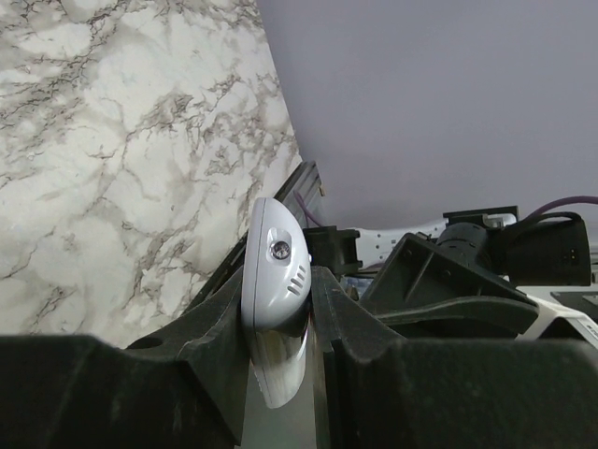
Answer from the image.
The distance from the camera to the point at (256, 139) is 62.1 cm.
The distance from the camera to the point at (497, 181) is 74.6 cm.
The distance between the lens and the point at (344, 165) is 82.0 cm.
